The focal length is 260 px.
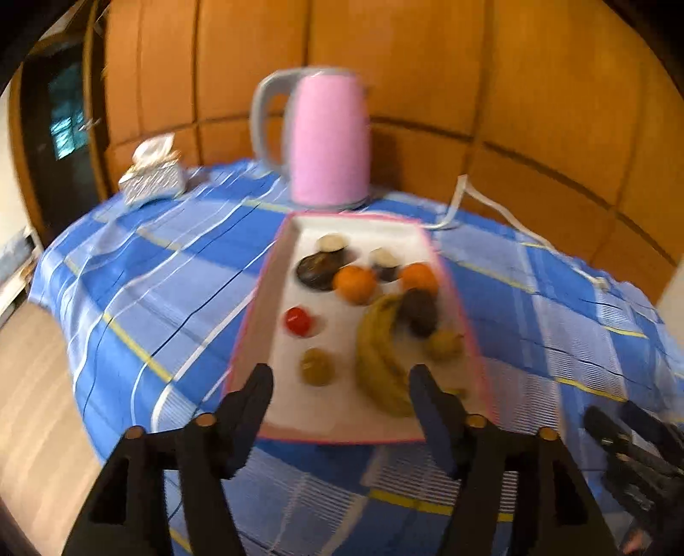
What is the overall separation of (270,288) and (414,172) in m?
0.42

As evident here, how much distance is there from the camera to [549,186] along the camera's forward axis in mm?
390

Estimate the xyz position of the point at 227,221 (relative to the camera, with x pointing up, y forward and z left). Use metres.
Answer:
(0.129, 0.401, 0.189)

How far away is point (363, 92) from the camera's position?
0.32 meters

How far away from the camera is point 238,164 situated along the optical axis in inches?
25.01

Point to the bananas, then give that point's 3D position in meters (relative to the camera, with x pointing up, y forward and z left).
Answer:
(381,355), at (-0.042, 0.190, -0.030)

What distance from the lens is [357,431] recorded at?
172 mm

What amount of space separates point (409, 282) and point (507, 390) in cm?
14.7

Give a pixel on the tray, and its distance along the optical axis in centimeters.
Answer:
[278, 274], 28.9 centimeters

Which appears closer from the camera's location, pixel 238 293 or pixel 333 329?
pixel 333 329

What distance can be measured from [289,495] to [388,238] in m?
0.33

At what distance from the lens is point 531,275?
35.4 cm

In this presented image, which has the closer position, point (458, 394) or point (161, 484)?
point (161, 484)

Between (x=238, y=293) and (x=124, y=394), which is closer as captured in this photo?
(x=124, y=394)

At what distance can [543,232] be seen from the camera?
1.486 ft

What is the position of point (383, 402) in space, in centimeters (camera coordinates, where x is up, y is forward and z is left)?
(-7.4, 17.7, -3.1)

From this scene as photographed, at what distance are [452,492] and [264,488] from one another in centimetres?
13.0

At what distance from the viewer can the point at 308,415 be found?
0.587 ft

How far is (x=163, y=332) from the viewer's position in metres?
0.22
